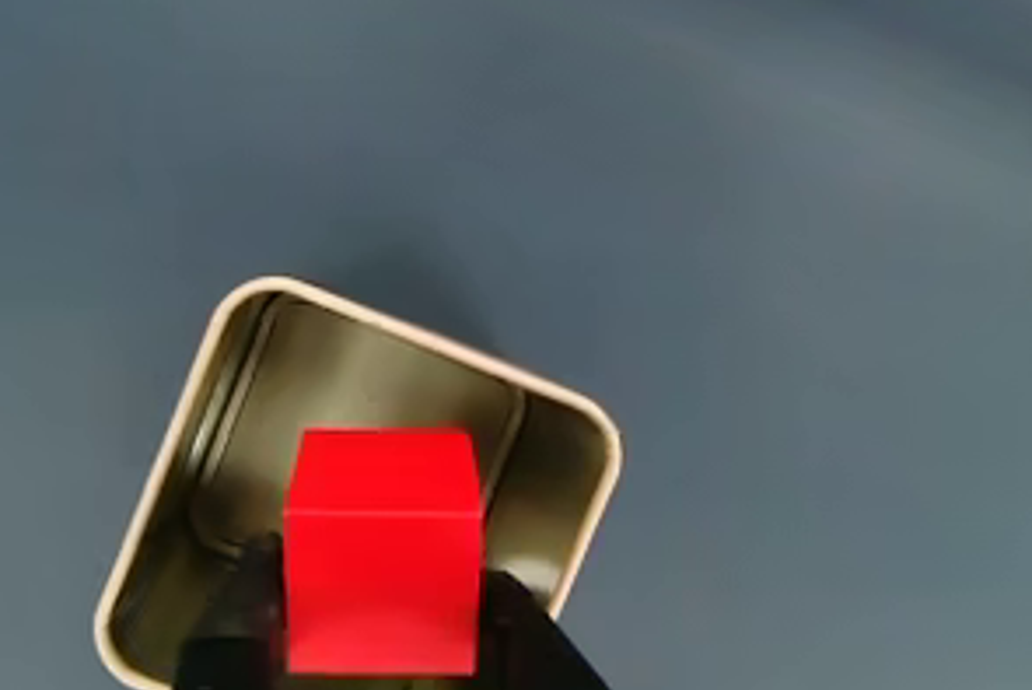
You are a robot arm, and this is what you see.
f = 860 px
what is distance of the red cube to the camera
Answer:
139 mm.
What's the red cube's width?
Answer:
32 mm.
